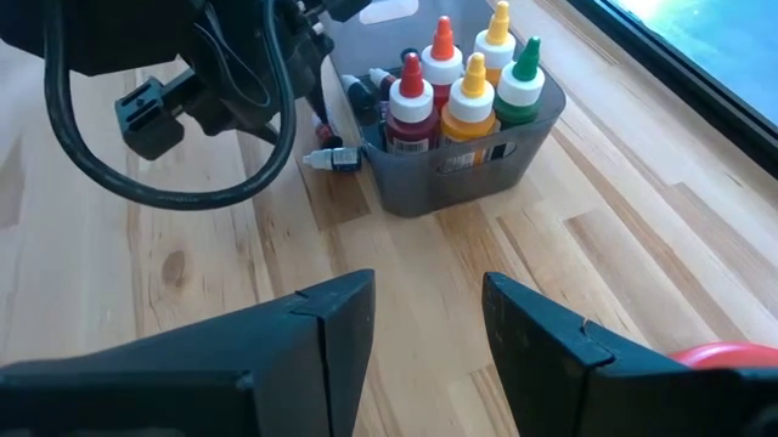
Is the dark grey rectangular plastic bin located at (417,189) on the gripper's line, within 1 cm?
no

Is the red-capped bottle located at (411,115) on the gripper's line, within 1 cm?
no

Along the approach vector, what's the offset from the TCP to the dark grey rectangular plastic bin? (Unit: centimeters)
approx. 17.3 cm

